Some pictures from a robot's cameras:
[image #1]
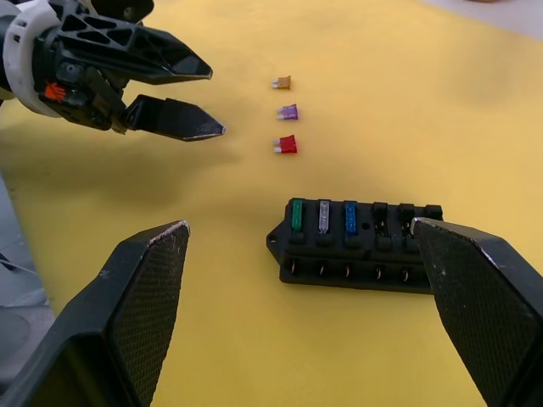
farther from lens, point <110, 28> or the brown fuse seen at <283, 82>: The brown fuse seen at <283, 82>.
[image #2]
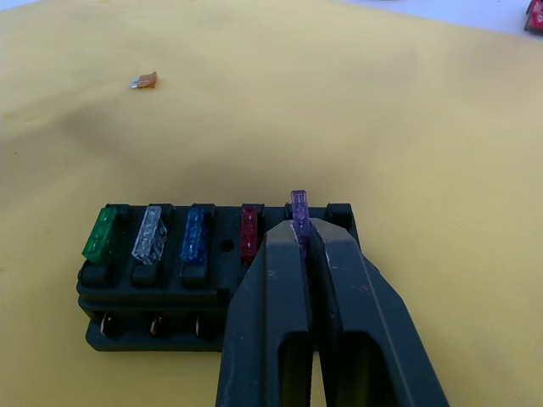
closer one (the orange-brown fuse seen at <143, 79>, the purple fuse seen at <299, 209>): The purple fuse.
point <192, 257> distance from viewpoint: 113 mm.
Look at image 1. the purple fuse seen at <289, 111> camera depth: 290 mm.
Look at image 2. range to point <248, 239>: 121 mm.
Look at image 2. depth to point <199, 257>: 115 mm.
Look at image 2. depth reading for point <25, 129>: 215 mm.
